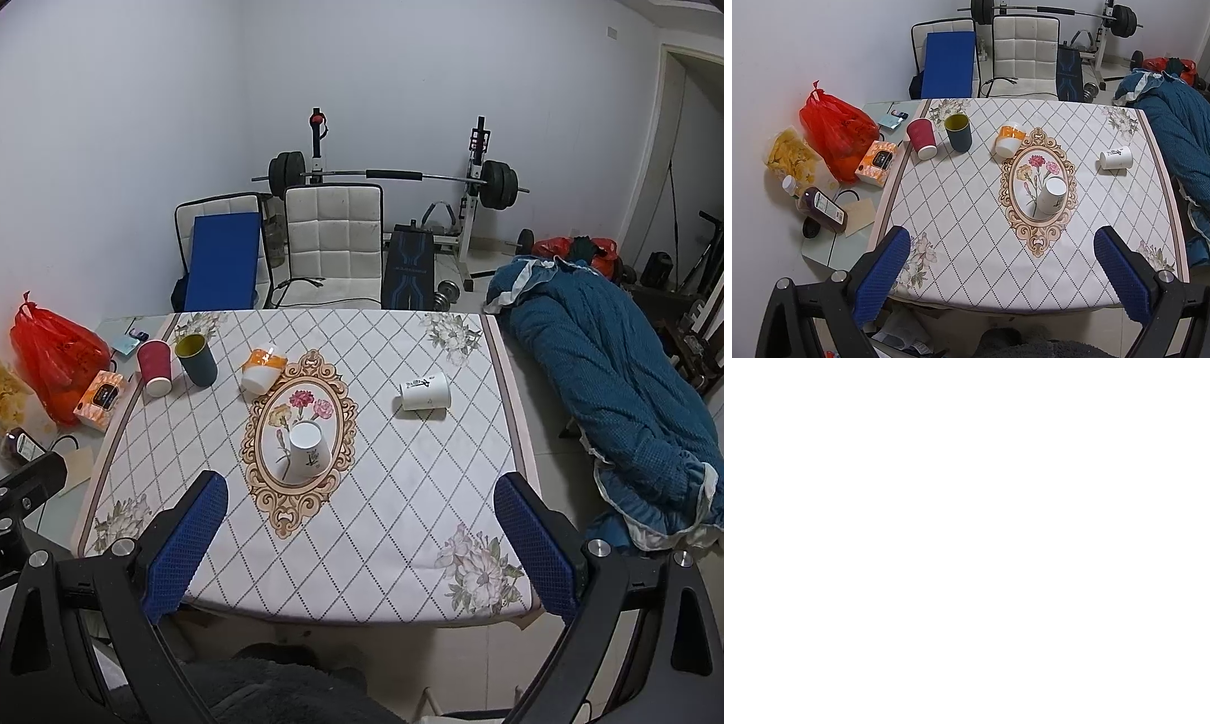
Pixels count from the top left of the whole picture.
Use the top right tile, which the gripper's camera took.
| the white cup at 1052,196 width (centimetres) | 6.2 |
| distance from camera to the white cup at 1052,196 (centimetres) | 52.7 |
